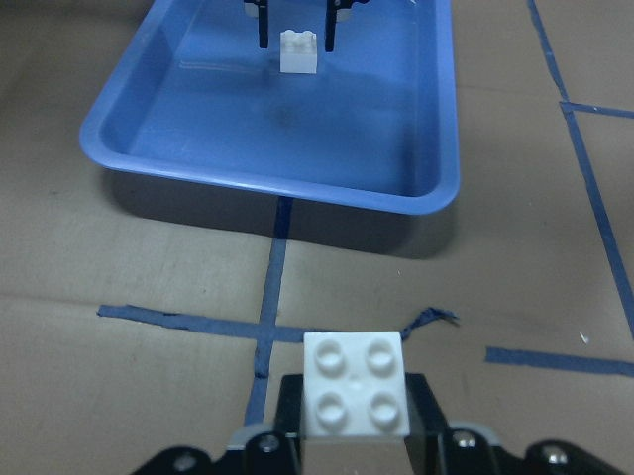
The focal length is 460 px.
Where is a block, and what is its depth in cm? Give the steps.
Position in the image: (355, 396)
Opposite edges: (354, 333), (355, 437)
Apparent size = √((355 - 354)² + (437 - 333)²) = 104 px
Actual size ≈ 3.2 cm
Distance from the camera = focal length × actual size / apparent size = 460 × 3.2 / 104 = 14.2 cm
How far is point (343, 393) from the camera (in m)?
0.144
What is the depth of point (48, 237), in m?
0.303
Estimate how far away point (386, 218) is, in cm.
33.2
